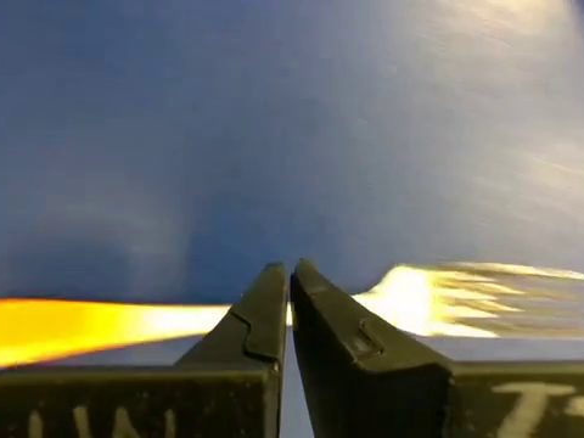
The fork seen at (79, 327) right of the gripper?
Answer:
No
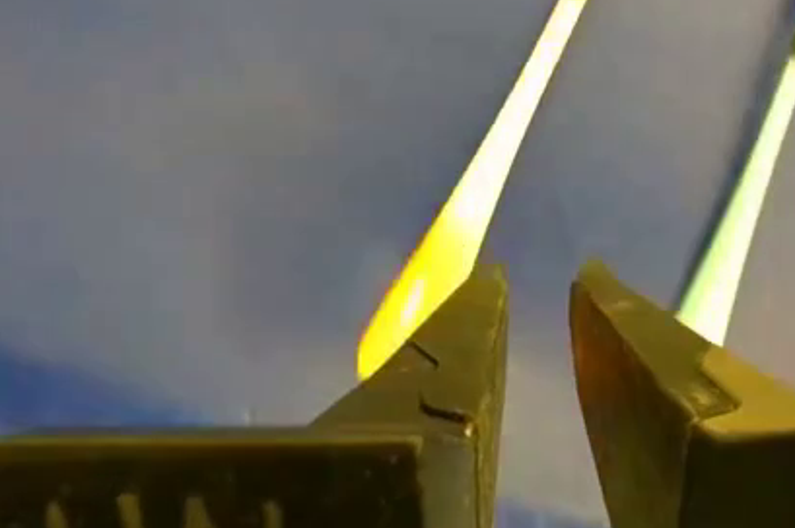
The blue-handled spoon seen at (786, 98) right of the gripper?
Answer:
Yes
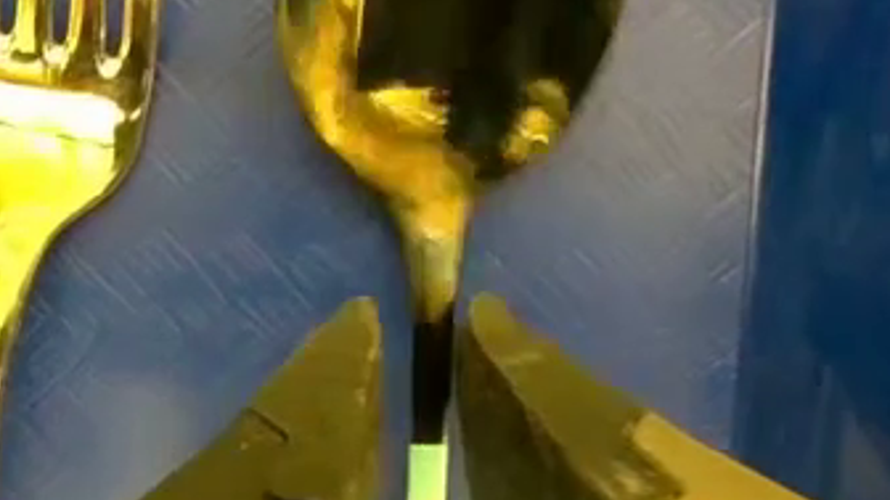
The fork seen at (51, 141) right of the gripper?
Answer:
No
